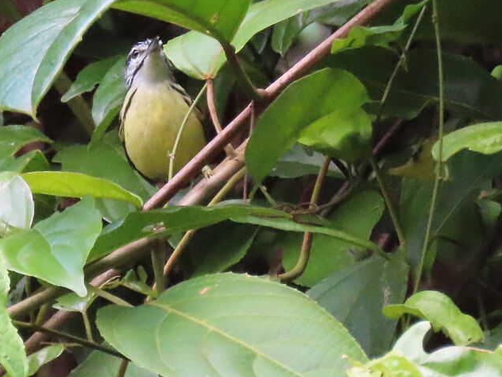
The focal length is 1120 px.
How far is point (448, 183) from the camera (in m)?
0.56
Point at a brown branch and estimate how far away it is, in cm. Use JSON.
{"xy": [222, 139], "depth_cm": 53.0}
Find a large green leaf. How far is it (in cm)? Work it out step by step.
Pixel: (233, 335)
Opposite edges: (96, 322), (360, 349)
Apparent span = √((360 - 96)² + (349 - 322)²) = 265 px
Actual span ≈ 10.5 cm
Depth = focal length × actual span / apparent span = 1120 × 10.5 / 265 = 44.4 cm
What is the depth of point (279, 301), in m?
0.45
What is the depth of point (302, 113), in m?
0.52
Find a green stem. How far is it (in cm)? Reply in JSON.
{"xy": [439, 56], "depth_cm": 51.0}
